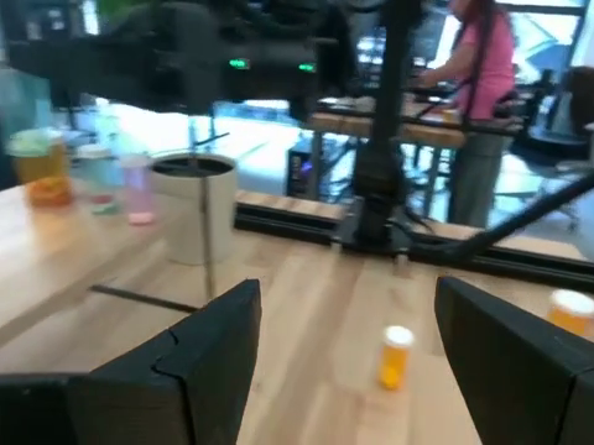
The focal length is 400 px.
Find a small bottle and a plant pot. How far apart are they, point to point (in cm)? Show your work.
Small bottle: at (135, 162), depth ≈ 34.4 cm
Plant pot: at (176, 181), depth ≈ 51.3 cm
Gap in the image plane ≈ 2.2 cm
Depth gap = 51.3 - 34.4 = 16.9 cm
Distance = √(gap in the image plane² + depth gap²) = √(2.2² + 16.9²) = 17.0 cm
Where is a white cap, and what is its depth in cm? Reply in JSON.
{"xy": [569, 300], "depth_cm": 44.5}
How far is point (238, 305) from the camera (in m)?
0.09
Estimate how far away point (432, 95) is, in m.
2.00
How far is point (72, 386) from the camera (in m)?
0.04
